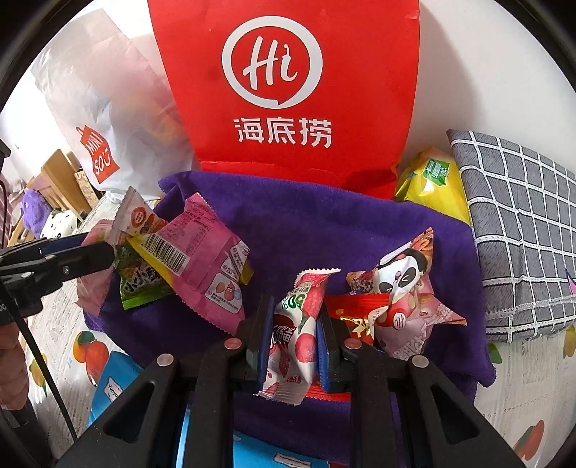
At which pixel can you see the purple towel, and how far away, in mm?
(323,230), 212 mm

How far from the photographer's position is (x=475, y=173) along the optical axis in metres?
0.16

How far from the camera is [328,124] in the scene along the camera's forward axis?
0.522ft

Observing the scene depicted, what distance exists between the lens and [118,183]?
237mm

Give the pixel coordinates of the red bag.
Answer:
[284,83]

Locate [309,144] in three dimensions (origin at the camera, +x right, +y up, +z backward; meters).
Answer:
(0.015, 0.089, -0.181)

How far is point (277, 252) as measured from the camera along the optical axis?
0.20 metres

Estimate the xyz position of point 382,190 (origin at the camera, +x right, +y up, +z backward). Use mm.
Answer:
(88, 53, -199)

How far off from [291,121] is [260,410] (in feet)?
0.75

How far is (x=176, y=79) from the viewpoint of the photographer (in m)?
0.15

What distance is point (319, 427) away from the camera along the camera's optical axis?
11.3 centimetres

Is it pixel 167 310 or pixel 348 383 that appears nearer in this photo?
pixel 348 383

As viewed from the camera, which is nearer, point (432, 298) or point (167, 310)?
point (432, 298)

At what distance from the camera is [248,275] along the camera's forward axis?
0.605 feet

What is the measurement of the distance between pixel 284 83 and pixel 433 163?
0.17m

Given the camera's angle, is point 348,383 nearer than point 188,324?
Yes

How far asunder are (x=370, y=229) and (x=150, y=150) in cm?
27.0

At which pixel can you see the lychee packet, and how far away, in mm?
(298, 335), 94 mm

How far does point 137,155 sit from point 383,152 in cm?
27.5

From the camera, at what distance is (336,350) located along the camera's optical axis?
0.07 meters
